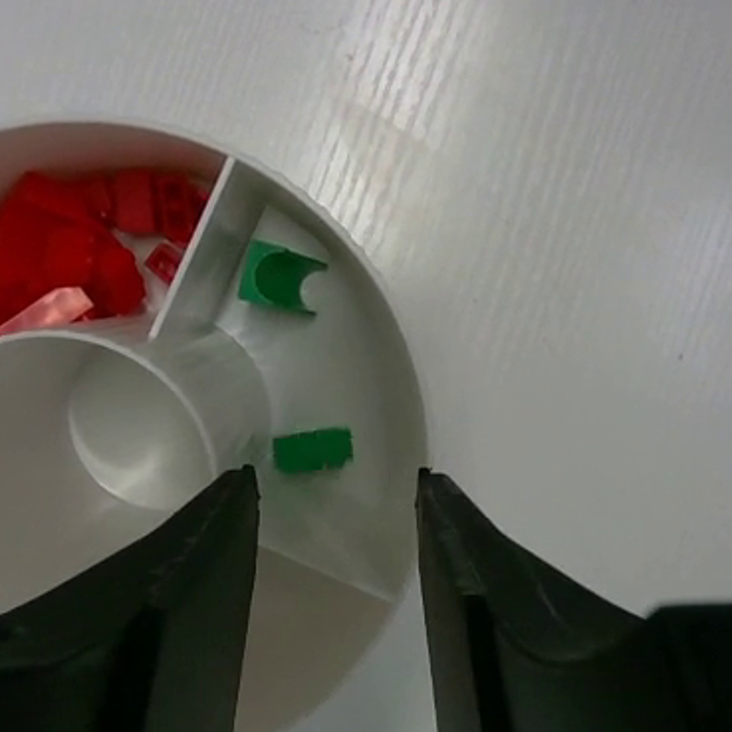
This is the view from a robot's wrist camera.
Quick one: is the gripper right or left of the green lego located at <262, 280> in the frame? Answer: right
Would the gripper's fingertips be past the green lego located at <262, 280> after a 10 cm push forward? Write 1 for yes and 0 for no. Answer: 1
